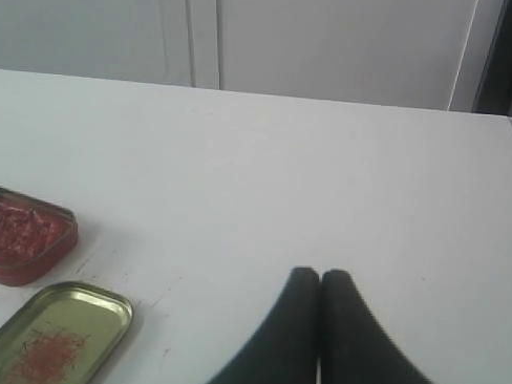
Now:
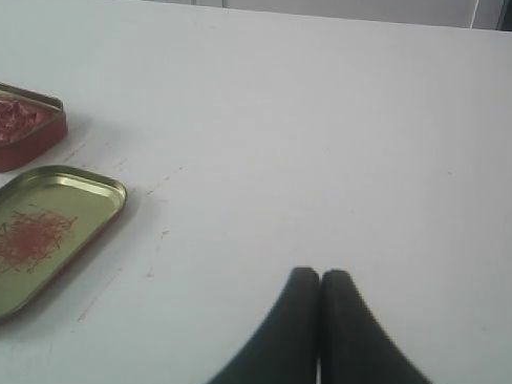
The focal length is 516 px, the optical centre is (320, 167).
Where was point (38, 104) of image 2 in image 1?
[51, 213]
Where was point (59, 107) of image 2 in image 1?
[71, 217]
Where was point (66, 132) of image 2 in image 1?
[78, 240]
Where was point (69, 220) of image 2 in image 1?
[83, 338]
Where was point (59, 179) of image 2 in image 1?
[73, 294]
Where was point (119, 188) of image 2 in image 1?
[125, 303]
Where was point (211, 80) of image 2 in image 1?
[209, 175]
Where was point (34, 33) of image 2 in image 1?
[44, 123]
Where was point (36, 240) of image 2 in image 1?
[54, 361]
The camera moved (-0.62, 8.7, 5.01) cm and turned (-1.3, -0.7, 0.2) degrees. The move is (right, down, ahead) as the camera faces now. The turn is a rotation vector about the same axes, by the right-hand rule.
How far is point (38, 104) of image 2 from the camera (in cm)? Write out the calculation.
Same point in image 1: (51, 213)
Lens distortion: small
Without the rotation = (51, 213) rotated by (1.3, 0.7, -0.2) degrees = (60, 202)
Parallax in y = 202 − 104 = 98 px
Pixels from centre = 202 − 167 = 35 px
Depth = (focal length × move down − pixels from centre × move ahead) ÷ parallax = (516 × 8.7 − 35 × 5.01) ÷ 98 = (4489.2 − 175.35) ÷ 98 = 4313.85 ÷ 98 = 44.0 cm
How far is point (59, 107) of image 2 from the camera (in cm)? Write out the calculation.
Same point in image 1: (71, 217)
Lens distortion: small
Without the rotation = (71, 217) rotated by (1.3, 0.7, -0.2) degrees = (79, 206)
Parallax in y = 206 − 107 = 99 px
Pixels from centre = 206 − 167 = 39 px
Depth = (focal length × move down − pixels from centre × move ahead) ÷ parallax = (516 × 8.7 − 39 × 5.01) ÷ 99 = (4489.2 − 195.39) ÷ 99 = 4293.81 ÷ 99 = 43.4 cm
